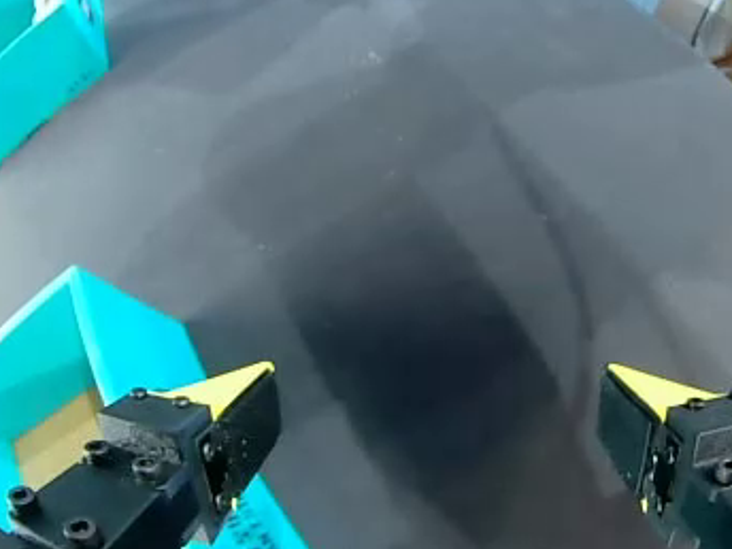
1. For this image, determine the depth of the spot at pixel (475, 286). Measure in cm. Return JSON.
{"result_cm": 35.2}
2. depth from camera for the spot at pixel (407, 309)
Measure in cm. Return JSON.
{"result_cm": 35.5}
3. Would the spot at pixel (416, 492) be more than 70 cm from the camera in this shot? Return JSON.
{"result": false}
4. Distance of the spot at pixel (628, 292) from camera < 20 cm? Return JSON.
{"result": false}
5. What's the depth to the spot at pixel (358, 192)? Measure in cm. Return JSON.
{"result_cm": 39.6}
